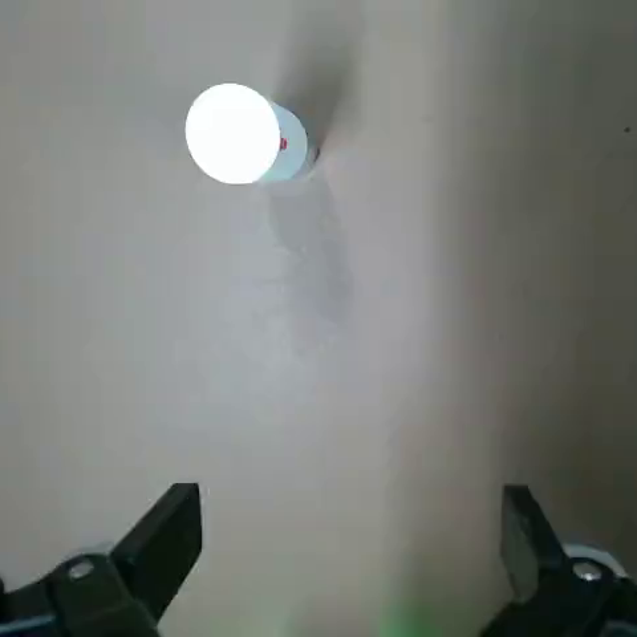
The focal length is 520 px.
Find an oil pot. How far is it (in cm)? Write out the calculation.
Pixel: (236, 132)
Endpoints: (224, 182), (271, 101)
Span in pixels = √((271 − 224)² + (182 − 101)²) = 94 px
True span ≈ 5.8 cm
Distance = focal length × true span ÷ span in pixels = 520 × 5.8 ÷ 94 = 32.1 cm
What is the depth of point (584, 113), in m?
0.476
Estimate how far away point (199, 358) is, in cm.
54.8
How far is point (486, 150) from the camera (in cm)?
48.6
